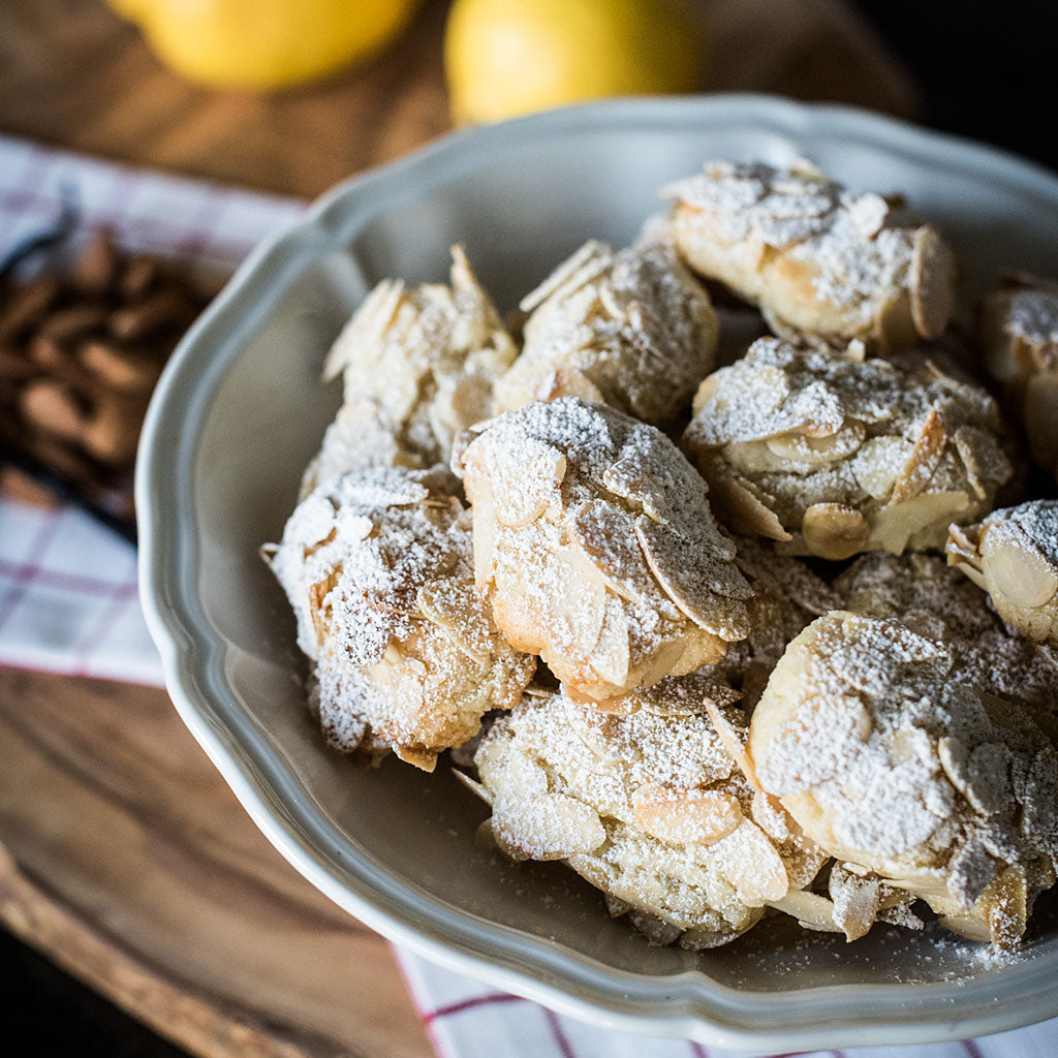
**How wide is the cookie with golden edge at <643, 809>, for grasping purposes in mm?**
33 millimetres.

**Looking at this picture, how long is the sliced almond topping at <695, 580> in mm?**
21 millimetres.

**i need the depth for the cookie with golden edge at <643, 809>
(in mm)**
227 millimetres.

